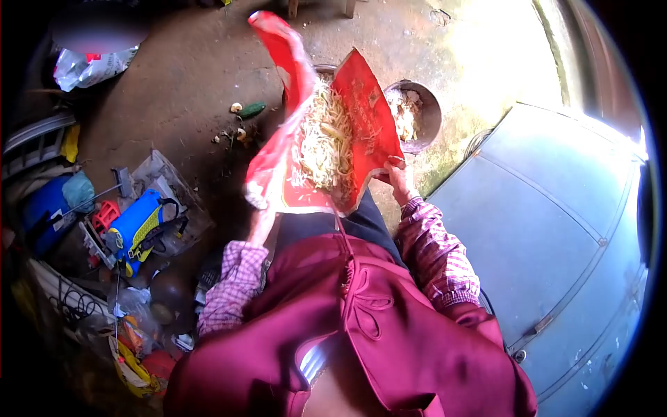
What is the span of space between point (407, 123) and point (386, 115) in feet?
1.56

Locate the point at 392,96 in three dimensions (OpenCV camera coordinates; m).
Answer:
(0.306, -0.539, 0.838)

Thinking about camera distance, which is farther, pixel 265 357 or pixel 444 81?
pixel 444 81

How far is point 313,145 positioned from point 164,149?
37.51 inches

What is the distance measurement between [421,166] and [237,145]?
1.02m

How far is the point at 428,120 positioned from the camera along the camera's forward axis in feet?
2.83

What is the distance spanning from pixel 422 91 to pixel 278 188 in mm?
737

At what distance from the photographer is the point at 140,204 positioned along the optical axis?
0.85 meters

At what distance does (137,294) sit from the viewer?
926 mm

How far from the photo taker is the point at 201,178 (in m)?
1.11

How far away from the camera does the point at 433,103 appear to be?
0.77m

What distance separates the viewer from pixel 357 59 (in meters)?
0.59

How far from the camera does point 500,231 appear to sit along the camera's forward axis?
2.110ft

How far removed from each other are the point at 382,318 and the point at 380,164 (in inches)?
16.49

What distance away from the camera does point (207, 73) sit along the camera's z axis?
794mm

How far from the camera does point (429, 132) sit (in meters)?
0.86

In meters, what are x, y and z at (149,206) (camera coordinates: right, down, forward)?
(-0.966, -0.043, 0.884)

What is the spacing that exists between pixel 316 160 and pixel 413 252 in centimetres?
43.6

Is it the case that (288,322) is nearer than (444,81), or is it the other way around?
(288,322)

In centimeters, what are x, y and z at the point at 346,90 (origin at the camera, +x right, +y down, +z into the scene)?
(8.2, -47.7, 72.8)
